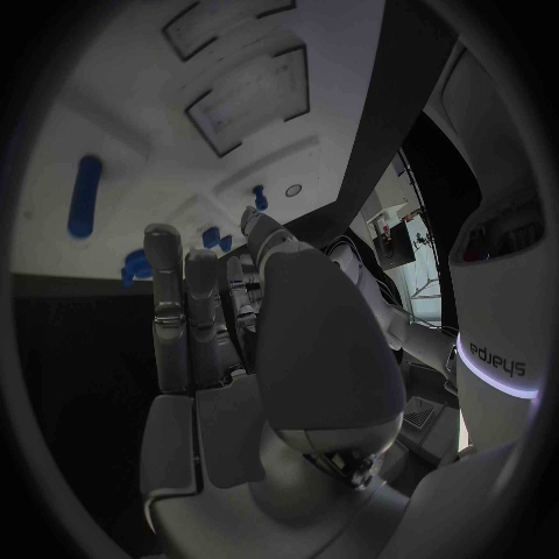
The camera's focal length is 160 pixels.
The surface at (182,214) and the surface at (387,198) differ in depth, and the closer of them is the surface at (182,214).
The picture puts the surface at (366,160) at a depth of 7 inches.
Of the two, the surface at (386,188) and the surface at (276,118), the farther is the surface at (386,188).
The Euclidean distance from the surface at (387,198) to the surface at (366,160) measures 58 inches.
Along the camera's viewing axis, the surface at (389,175) is 49 inches out.
